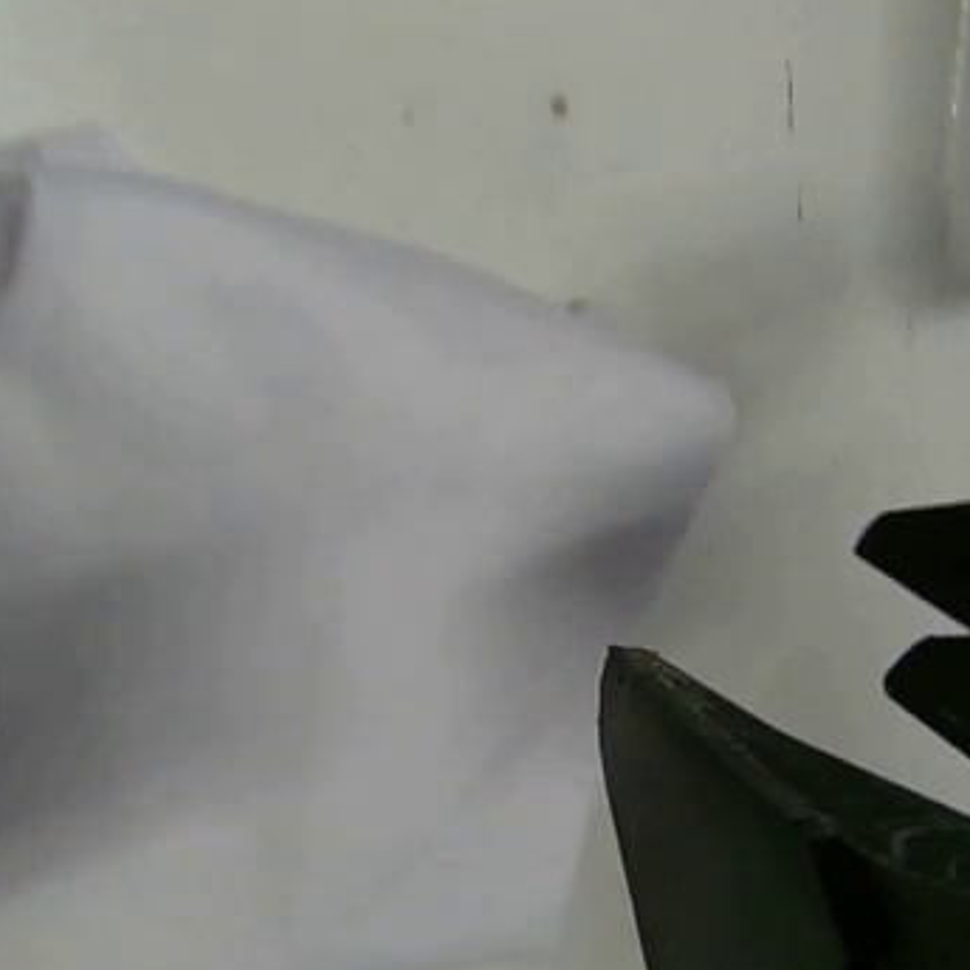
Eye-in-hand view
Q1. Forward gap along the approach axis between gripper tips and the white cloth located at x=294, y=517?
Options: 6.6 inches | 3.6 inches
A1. 3.6 inches

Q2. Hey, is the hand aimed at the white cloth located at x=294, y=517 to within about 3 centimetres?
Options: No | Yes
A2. No

